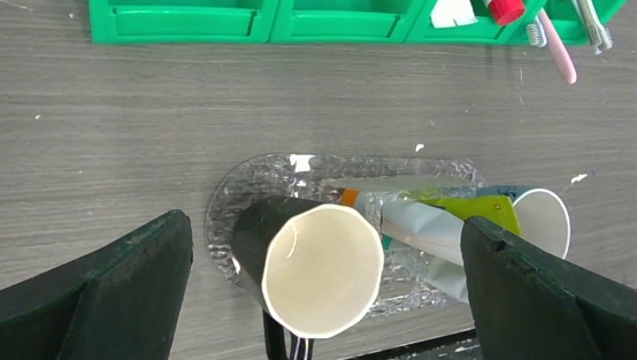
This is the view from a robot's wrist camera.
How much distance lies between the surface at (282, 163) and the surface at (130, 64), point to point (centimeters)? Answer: 13.8 centimeters
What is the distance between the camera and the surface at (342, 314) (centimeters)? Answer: 32.0 centimeters
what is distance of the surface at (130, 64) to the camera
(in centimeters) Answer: 36.0 centimeters
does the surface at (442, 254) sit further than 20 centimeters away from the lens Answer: Yes
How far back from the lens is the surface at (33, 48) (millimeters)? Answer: 334 millimeters
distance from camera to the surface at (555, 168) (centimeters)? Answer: 55.6 centimeters
